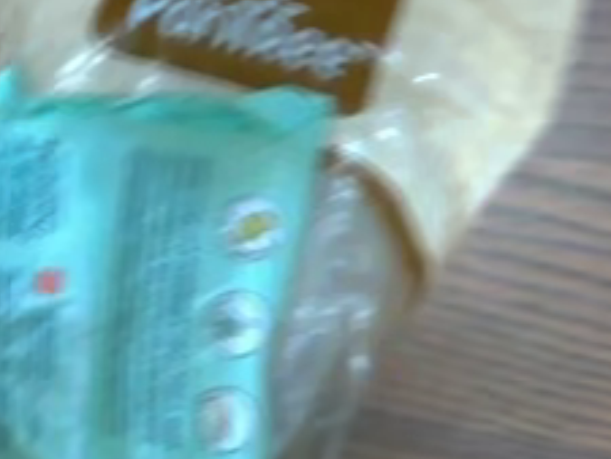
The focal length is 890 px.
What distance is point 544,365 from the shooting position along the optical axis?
9.38 inches

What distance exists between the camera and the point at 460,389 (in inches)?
9.38

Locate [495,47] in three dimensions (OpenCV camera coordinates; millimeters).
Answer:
(47, -45, 221)

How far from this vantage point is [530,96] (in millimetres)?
229

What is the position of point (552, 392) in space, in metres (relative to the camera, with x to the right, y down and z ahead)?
(0.064, 0.042, 0.238)

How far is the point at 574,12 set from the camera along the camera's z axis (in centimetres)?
23.5

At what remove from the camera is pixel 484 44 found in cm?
22.0

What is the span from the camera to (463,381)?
238 mm

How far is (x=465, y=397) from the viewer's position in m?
0.238

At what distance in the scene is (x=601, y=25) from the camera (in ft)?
0.783

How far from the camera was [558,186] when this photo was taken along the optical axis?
0.782ft
